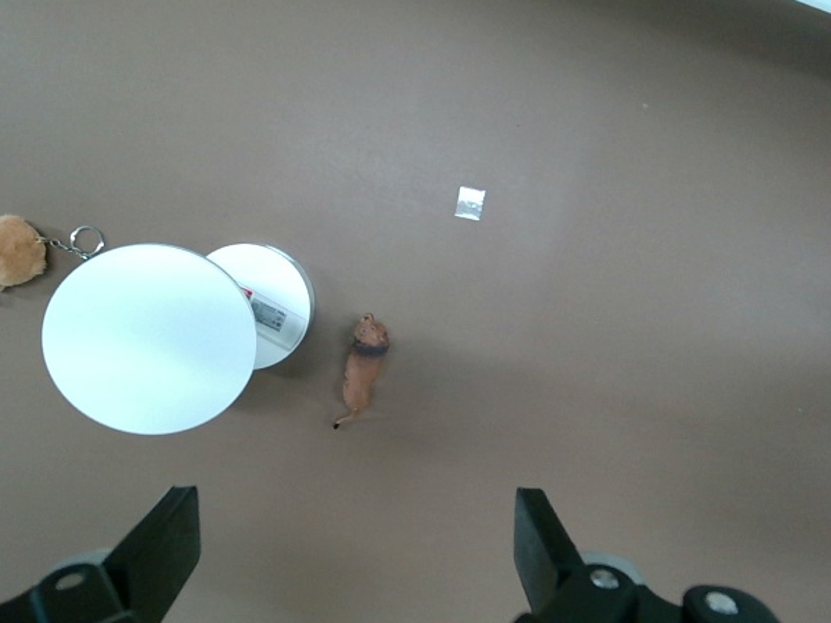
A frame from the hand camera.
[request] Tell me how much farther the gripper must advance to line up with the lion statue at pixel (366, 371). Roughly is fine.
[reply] The axial distance from the jaws to the lion statue at pixel (366, 371) is 14 in.
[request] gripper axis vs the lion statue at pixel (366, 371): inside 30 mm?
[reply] no
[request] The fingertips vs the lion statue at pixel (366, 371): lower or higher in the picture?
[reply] The fingertips are lower in the picture.
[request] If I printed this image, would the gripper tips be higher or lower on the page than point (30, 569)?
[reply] In the image, the gripper tips appear higher than point (30, 569).
